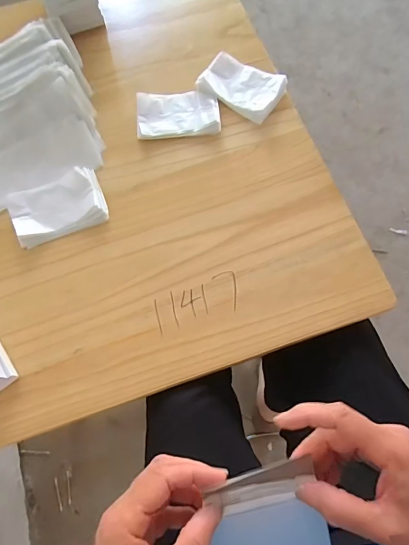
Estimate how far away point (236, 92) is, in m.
0.612
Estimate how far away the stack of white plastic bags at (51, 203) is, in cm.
55.4
